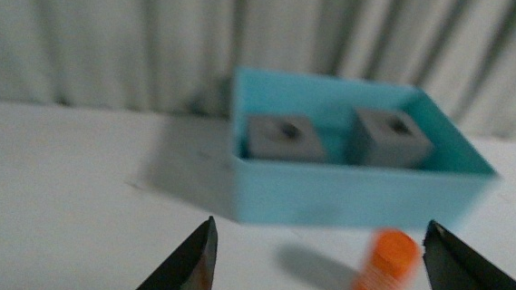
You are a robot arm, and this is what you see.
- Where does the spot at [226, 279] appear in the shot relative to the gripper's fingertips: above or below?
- Below.
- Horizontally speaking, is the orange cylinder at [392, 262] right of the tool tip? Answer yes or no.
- Yes.
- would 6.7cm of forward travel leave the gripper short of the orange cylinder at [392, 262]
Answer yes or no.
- Yes.
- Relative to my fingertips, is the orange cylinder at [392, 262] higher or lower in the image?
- Lower.
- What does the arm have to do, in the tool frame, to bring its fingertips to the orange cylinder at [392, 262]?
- Right by 9.0cm; down by 17.7cm; forward by 14.7cm.
